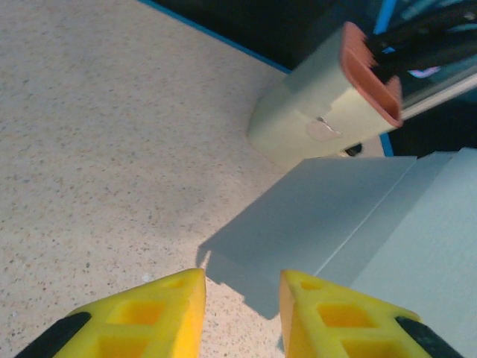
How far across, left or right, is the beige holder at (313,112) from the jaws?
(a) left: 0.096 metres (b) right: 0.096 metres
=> (b) right: 0.096 metres
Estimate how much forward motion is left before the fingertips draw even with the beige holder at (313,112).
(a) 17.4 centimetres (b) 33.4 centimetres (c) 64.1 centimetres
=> (b) 33.4 centimetres
